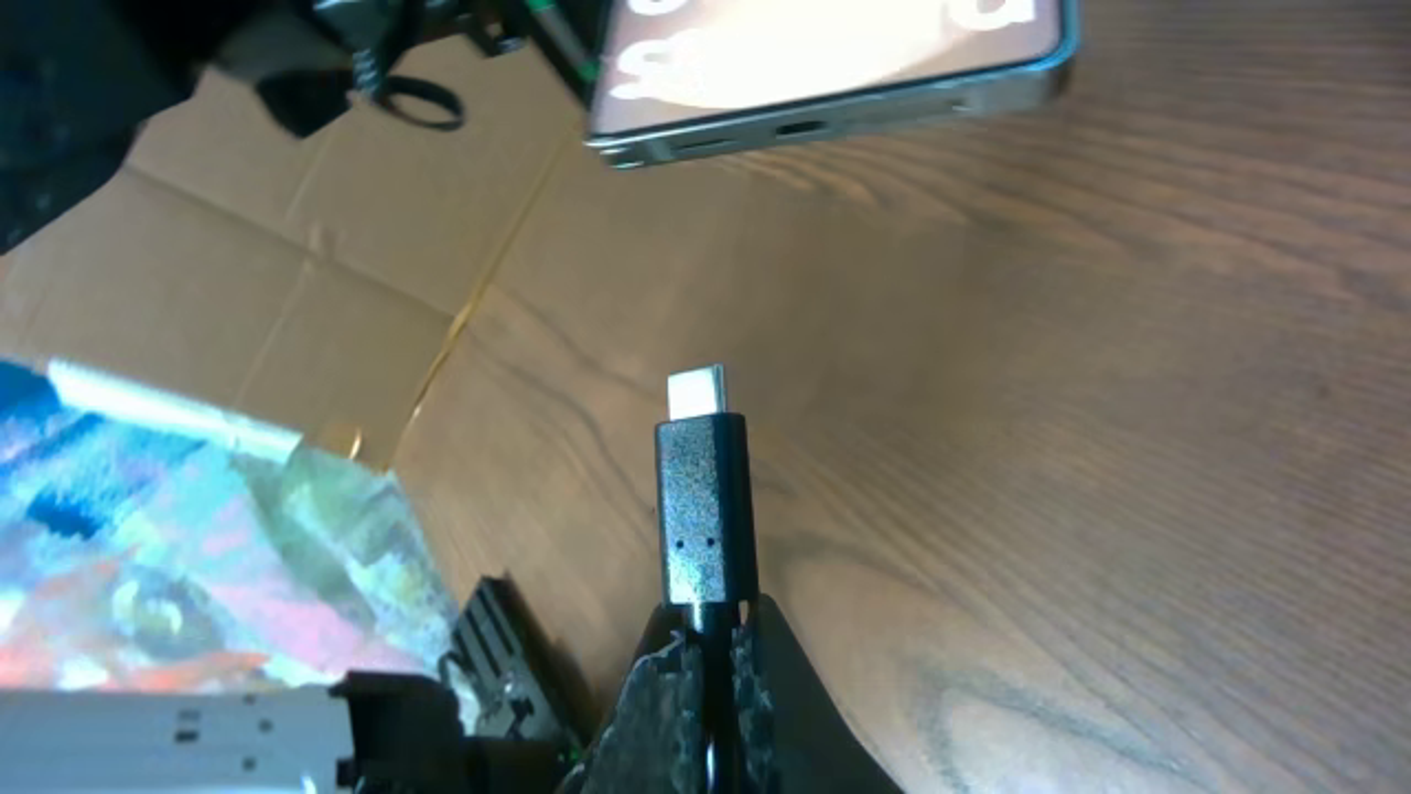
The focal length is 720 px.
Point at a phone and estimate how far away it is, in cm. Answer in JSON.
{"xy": [733, 76], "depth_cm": 11.8}
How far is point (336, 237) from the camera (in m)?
0.762
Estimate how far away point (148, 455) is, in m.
0.748
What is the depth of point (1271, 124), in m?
0.304
